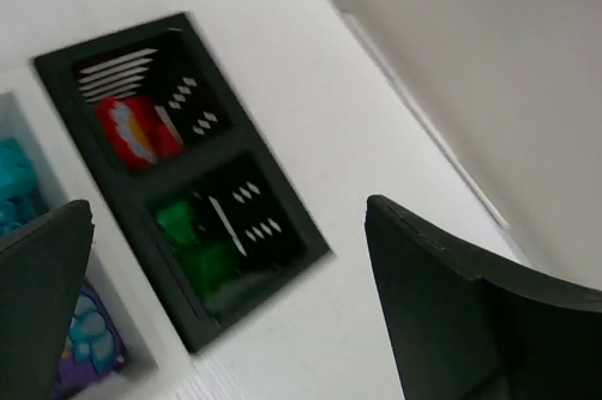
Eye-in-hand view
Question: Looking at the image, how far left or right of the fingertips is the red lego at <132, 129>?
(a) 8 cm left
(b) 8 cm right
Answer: a

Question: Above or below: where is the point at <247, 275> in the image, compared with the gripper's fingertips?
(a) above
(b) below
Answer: b

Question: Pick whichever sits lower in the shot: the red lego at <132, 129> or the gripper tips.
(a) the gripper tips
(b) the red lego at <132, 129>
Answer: a

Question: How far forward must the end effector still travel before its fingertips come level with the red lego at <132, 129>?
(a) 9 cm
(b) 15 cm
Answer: b

